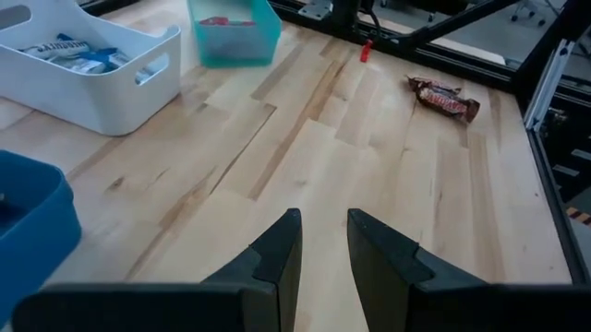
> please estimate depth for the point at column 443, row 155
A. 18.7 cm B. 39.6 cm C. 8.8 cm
B
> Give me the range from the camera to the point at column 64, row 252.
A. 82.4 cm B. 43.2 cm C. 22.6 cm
C
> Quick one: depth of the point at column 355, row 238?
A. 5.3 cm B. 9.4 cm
B
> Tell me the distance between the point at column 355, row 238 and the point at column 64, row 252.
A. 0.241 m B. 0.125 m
A
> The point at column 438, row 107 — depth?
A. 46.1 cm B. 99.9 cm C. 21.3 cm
A
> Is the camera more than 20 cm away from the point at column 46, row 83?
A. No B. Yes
B
